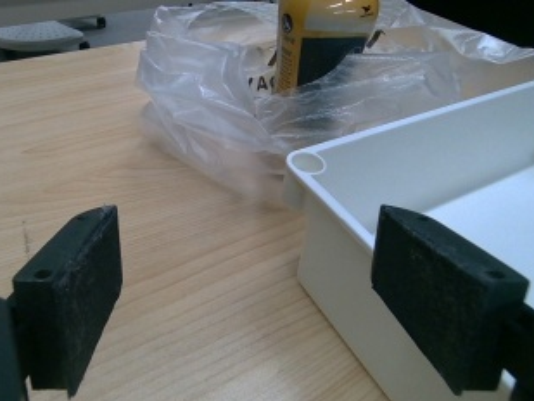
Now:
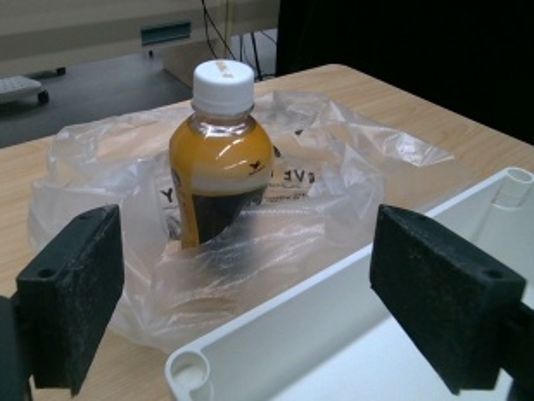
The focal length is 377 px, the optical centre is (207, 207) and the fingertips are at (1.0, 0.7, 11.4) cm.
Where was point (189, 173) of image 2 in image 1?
[304, 12]
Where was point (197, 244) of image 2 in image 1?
[298, 86]
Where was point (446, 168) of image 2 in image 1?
[529, 64]
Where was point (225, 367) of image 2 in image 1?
[338, 170]
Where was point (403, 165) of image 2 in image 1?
[482, 64]
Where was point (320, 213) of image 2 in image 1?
[421, 61]
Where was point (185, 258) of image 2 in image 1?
[289, 96]
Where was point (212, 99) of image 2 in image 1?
out of view
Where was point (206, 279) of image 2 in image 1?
[314, 108]
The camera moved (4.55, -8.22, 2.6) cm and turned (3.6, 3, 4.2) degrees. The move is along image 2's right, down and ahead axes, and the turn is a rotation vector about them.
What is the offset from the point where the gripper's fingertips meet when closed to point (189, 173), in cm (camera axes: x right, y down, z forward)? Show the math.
Same point in image 1: (304, 12)
Lens distortion: small
Without the rotation = (304, 12) rotated by (-3.6, -3, -4.2) degrees = (268, 37)
Disparity in y = 37 - 173 = -136 px
Pixels from centre = 37 - 207 = -170 px
Depth = (focal length * move down - pixels from centre * move ahead) / disparity = (377 * (-8.22) - (-170) * 2.6) / (-136) = (-3098.94 - (-442)) / (-136) = -2656.94 / (-136) = 19.5 cm
Right of the camera = (x - centre x) * depth / focal length = (189 - 207) * 19.5 / 377 = -0.9 cm
Down from the camera = (y - centre y) * depth / focal length = (173 - 207) * 19.5 / 377 = -1.8 cm
Offset = (right, down, depth) - fingertips = (-0.9, -1.8, 19.5) - (1.0, 0.7, 11.4) = (-1.9, -2.5, 8.1) cm
Would the fingertips close on that exact spot? no
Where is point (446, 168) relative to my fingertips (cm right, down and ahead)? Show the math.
Same point in image 1: (529, 64)
Lens distortion: small
Without the rotation = (529, 64) rotated by (-3.6, -3, -4.2) degrees = (480, 75)
Disparity in y = 75 - 168 = -93 px
Pixels from centre = 75 - 207 = -132 px
Depth = (focal length * move down - pixels from centre * move ahead) / disparity = (377 * (-8.22) - (-132) * 2.6) / (-93) = (-3098.94 - (-343.2)) / (-93) = -2755.74 / (-93) = 29.6 cm
Right of the camera ≈ 18.9 cm
Down from the camera ≈ -3.1 cm
Offset = (right, down, depth) - fingertips = (18.9, -3.1, 29.6) - (1.0, 0.7, 11.4) = (17.9, -3.8, 18.2) cm
Would the fingertips close on that exact spot? no
